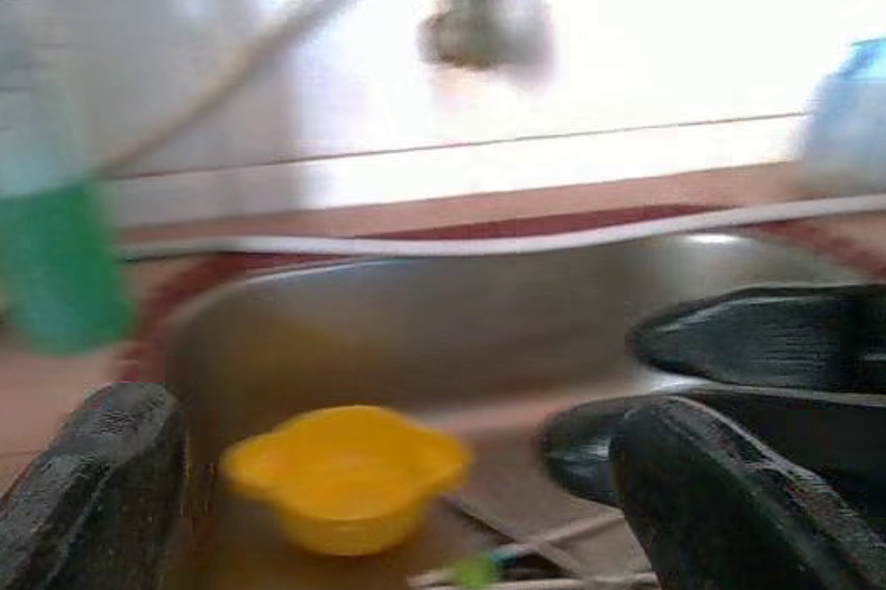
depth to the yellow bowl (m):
0.436
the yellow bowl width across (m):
0.109
